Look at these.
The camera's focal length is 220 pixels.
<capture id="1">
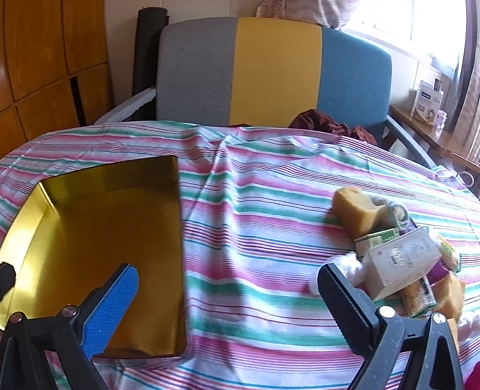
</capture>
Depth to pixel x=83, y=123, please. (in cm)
100.0
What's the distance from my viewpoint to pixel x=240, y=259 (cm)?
24.8
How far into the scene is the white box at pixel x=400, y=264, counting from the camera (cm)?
19.3
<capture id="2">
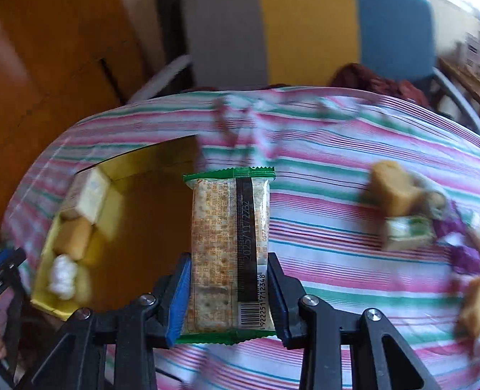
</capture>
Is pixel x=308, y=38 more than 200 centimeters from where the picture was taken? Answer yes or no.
no
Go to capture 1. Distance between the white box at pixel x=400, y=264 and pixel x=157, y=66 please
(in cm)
118.1
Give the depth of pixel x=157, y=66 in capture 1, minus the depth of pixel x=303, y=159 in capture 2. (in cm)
58.0
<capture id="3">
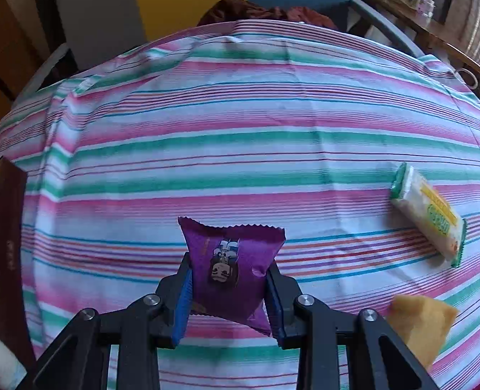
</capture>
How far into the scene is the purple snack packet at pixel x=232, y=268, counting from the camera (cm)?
9.7
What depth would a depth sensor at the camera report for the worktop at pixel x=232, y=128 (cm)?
20.6
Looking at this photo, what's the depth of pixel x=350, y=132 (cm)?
20.1
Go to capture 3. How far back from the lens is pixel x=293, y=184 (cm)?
18.0
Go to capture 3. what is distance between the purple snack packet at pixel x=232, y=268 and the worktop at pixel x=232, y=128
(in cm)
14.7
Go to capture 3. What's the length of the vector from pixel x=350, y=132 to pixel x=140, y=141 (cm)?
21.8
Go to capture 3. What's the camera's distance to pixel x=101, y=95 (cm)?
25.3
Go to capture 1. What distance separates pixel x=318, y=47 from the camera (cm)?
76.2
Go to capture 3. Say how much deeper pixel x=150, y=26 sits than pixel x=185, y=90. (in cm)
34.6
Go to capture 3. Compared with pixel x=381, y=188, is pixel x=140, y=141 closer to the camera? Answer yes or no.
no
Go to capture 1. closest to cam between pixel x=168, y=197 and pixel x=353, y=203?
pixel x=353, y=203
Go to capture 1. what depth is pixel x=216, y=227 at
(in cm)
28.9
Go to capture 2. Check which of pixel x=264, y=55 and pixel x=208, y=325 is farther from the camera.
pixel x=264, y=55
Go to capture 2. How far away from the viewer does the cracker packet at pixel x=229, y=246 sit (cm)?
11.1
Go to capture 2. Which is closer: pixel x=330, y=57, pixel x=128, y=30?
pixel x=330, y=57
